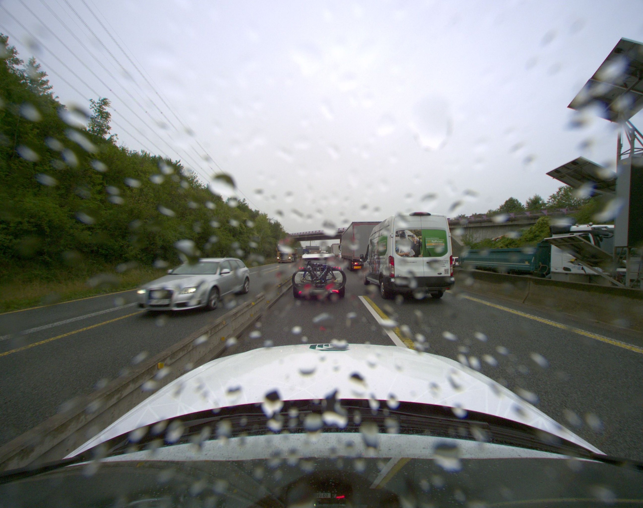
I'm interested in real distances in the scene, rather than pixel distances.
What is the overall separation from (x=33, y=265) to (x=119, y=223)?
4.75 metres

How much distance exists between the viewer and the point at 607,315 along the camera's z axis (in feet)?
16.8

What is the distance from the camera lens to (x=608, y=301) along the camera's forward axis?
17.1 ft

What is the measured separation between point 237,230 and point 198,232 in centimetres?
1099

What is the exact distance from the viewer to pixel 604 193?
21.1ft

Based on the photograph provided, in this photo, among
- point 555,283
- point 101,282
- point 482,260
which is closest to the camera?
point 555,283

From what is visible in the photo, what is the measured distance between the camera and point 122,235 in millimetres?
16021

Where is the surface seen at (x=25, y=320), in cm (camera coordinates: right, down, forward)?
(-736, 163, 590)

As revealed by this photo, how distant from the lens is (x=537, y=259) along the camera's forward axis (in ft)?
35.4

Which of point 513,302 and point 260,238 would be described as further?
point 260,238

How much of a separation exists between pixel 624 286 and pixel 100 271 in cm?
2098

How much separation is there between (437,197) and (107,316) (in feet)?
31.4

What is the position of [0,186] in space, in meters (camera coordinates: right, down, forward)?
(-16.48, -3.30, 12.20)

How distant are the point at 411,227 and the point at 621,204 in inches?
183

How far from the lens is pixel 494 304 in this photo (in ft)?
22.9

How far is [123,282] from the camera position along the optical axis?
11856mm

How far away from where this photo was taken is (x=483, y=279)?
9346 mm

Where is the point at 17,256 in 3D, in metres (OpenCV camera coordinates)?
(-13.43, 0.17, 10.48)

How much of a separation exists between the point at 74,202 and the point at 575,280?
2466cm

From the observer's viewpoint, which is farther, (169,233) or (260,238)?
(260,238)

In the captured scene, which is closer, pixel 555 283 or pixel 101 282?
pixel 555 283

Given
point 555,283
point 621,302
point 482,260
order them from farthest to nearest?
point 482,260 > point 555,283 > point 621,302

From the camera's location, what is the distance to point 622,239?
5627mm
